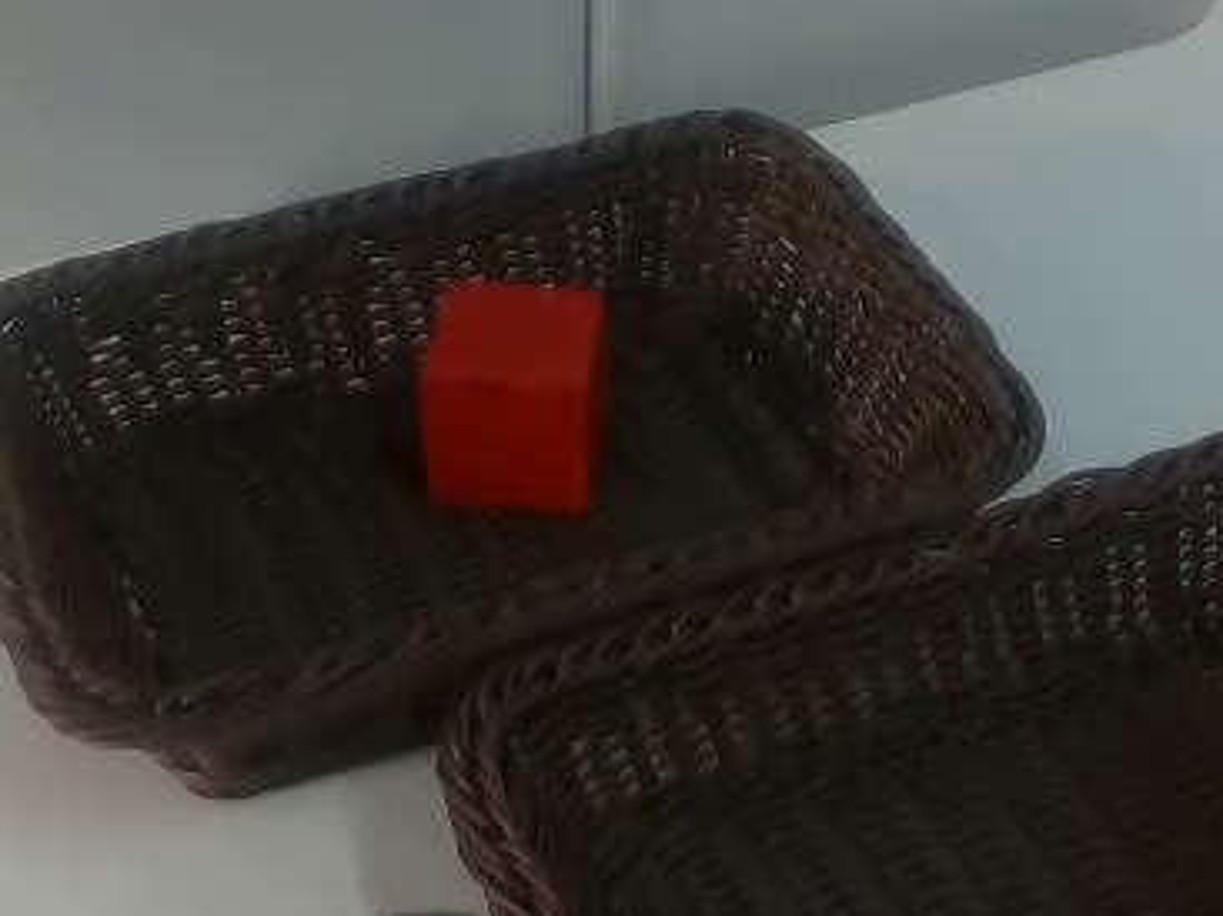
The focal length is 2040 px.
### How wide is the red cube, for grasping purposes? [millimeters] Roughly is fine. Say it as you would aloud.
fifty-two millimetres

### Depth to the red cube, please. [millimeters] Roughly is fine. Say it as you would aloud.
five hundred seventy-nine millimetres

